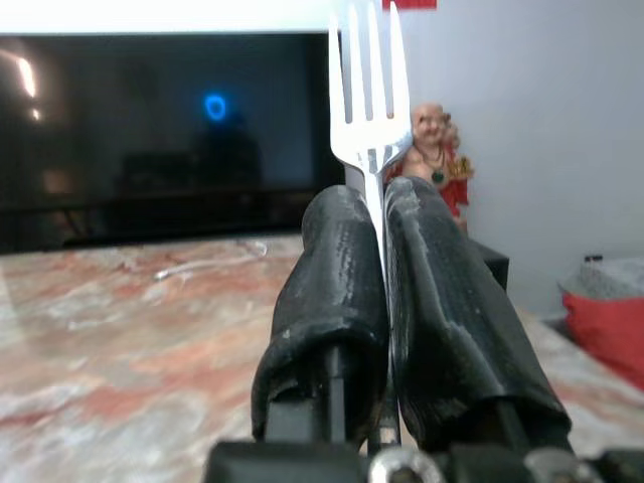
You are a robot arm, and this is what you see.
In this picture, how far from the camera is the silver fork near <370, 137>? 0.111 metres
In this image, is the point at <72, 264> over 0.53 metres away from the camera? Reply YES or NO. YES
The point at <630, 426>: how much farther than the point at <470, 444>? 0.246 metres
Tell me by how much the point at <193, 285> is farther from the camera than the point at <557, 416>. 0.555 metres
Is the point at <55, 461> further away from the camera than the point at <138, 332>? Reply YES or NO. NO
